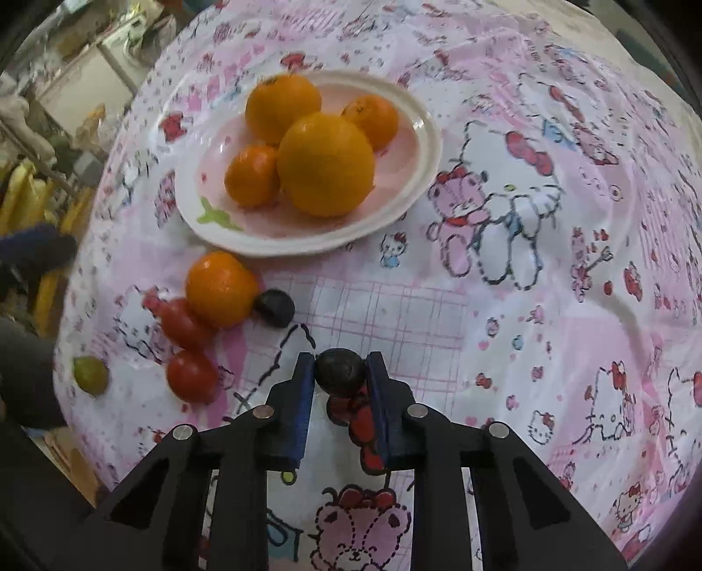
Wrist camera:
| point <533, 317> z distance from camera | 13 cm |
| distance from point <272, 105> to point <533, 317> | 22 cm |
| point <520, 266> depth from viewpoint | 13 cm |
